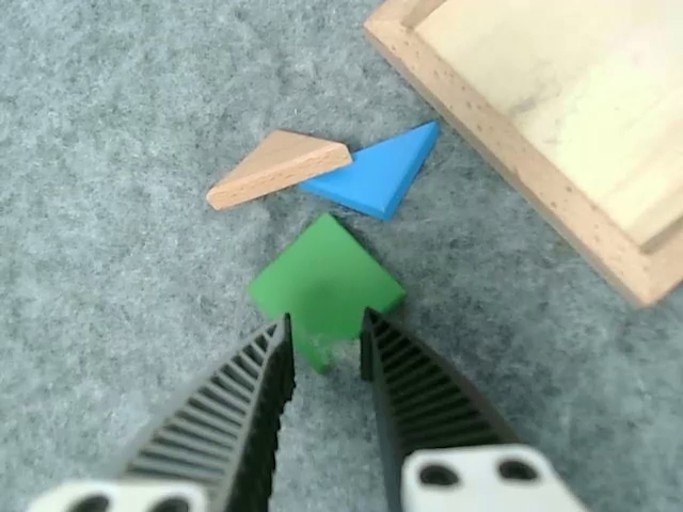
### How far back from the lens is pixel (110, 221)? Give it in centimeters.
about 16.2cm

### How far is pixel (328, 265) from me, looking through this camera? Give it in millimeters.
about 136mm

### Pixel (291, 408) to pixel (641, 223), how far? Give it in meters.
about 0.108m

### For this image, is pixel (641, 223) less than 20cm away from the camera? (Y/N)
Y

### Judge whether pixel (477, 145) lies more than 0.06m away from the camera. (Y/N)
Y

